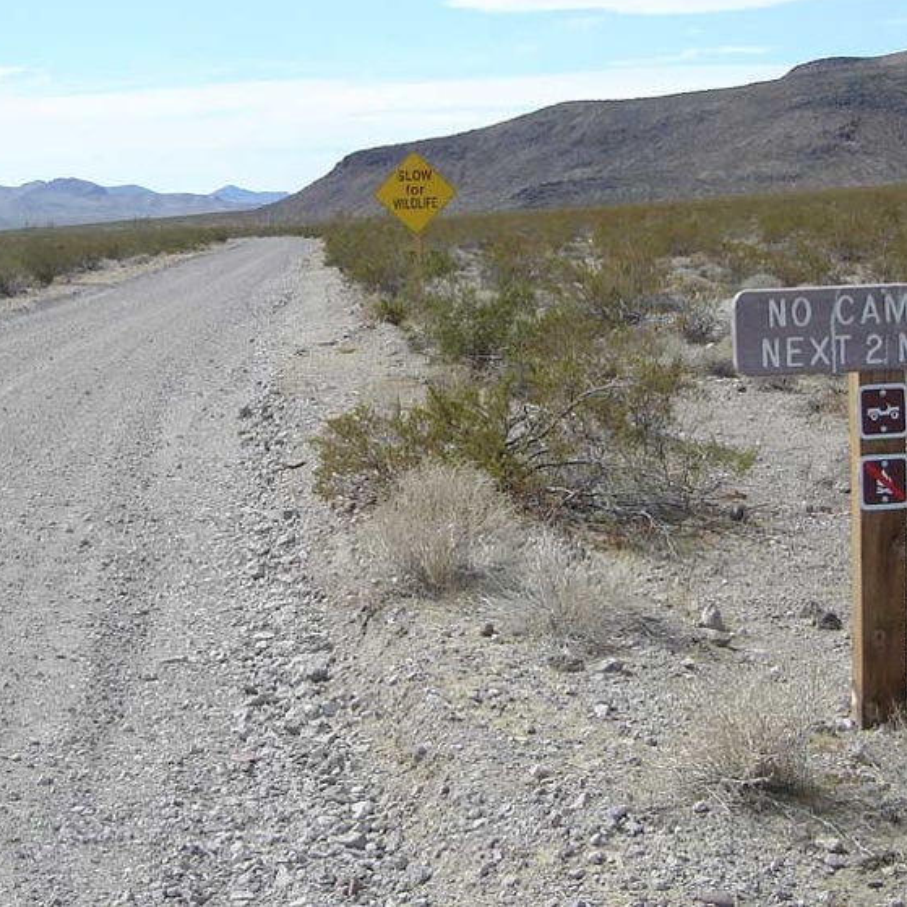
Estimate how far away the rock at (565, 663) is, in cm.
606.6
